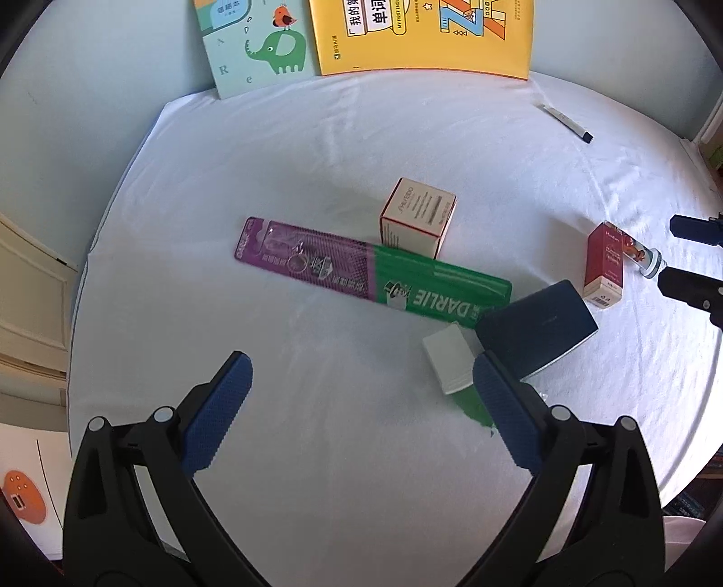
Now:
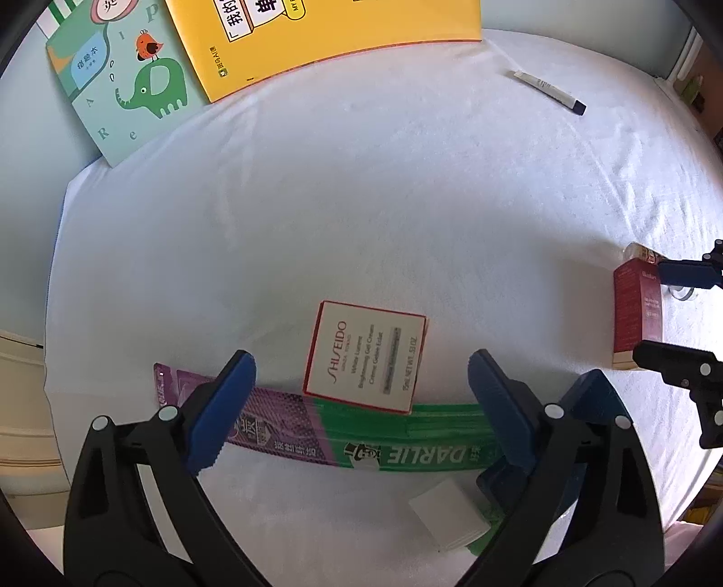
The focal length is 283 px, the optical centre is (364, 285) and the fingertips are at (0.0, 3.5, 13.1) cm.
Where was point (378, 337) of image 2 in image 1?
[429, 197]
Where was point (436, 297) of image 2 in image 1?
[461, 211]
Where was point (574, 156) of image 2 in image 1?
[573, 165]
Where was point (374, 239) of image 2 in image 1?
[429, 173]
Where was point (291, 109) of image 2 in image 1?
[386, 95]
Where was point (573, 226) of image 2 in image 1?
[561, 202]
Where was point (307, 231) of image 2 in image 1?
[387, 162]
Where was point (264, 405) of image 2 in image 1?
[335, 246]
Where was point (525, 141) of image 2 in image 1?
[539, 147]
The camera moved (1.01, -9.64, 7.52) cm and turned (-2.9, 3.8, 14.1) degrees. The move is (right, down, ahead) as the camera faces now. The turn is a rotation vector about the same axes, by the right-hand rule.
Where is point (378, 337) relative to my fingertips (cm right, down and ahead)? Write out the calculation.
Match in image 1: (429, 197)
Lens distortion: small
With the camera's turn undone = (429, 197) rotated by (2.9, -3.8, -14.1) degrees = (385, 171)
Parallax in y = 171 − 337 = -166 px
Pixels from centre = 171 − 285 = -114 px
Depth = (focal length × move down − pixels from centre × move ahead) ÷ parallax = (283 × (-9.64) − (-114) × 7.52) ÷ (-166) = (-2728.12 − (-857.28)) ÷ (-166) = -1870.84 ÷ (-166) = 11.3 cm
Right of the camera = (x − centre x) × depth ÷ focal length = (378 − 364) × 11.3 ÷ 283 = 0.6 cm
Down from the camera = (y − centre y) × depth ÷ focal length = (337 − 285) × 11.3 ÷ 283 = 2.1 cm
From the fingertips = (right, down, depth) − fingertips = (0.6, 2.1, 11.3) − (0.0, 3.5, 13.1) = (0.6, -1.4, -1.8) cm
Between the fingers? no
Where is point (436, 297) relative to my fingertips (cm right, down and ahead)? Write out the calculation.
Match in image 1: (461, 211)
Lens distortion: too large to triangulate
Estimated depth ≈ 14.7 cm
Right of the camera ≈ 3.9 cm
Down from the camera ≈ 0.6 cm
From the fingertips = (right, down, depth) − fingertips = (3.9, 0.6, 14.7) − (0.0, 3.5, 13.1) = (3.9, -2.9, 1.6) cm
Between the fingers? no
